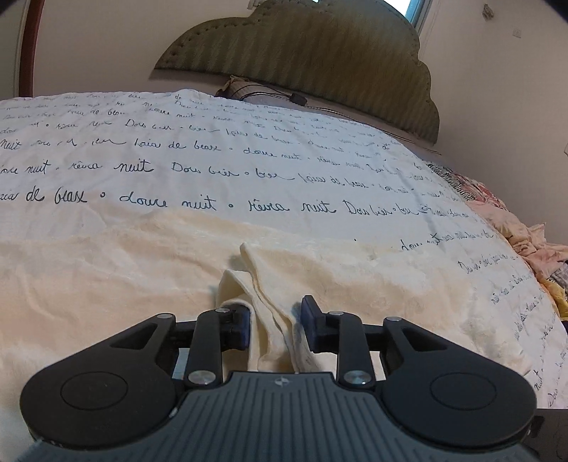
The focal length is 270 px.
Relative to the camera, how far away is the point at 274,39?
1063mm

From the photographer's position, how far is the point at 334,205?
1.021ft

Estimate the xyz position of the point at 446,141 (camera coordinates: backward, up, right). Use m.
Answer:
(-1.859, 0.842, 1.439)

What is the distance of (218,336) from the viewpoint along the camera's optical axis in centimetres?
8.2

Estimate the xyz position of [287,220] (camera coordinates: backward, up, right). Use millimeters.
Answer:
(-260, 18, 6)

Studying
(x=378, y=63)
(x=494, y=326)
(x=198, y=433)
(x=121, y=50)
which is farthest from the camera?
(x=378, y=63)

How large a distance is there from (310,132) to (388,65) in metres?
1.34

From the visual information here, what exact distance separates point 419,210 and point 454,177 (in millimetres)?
785

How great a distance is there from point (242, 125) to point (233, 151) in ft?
0.40

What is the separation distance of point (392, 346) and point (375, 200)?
31.6 cm

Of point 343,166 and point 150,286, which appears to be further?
point 343,166

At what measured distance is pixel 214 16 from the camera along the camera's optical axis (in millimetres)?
916

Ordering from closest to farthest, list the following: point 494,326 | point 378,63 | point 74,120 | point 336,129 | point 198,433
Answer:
point 198,433 → point 494,326 → point 74,120 → point 336,129 → point 378,63

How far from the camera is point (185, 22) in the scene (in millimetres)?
886

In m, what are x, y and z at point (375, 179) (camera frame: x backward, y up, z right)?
(-0.436, 0.103, 0.166)

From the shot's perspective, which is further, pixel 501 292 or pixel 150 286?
pixel 501 292

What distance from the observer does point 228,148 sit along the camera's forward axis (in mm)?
350

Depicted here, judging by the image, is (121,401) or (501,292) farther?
(501,292)

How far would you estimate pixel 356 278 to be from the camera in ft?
0.56

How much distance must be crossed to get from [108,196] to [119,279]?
0.10 m

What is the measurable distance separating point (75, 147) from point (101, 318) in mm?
258

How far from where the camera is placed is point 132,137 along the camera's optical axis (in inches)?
11.88

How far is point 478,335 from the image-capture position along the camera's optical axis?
201 mm
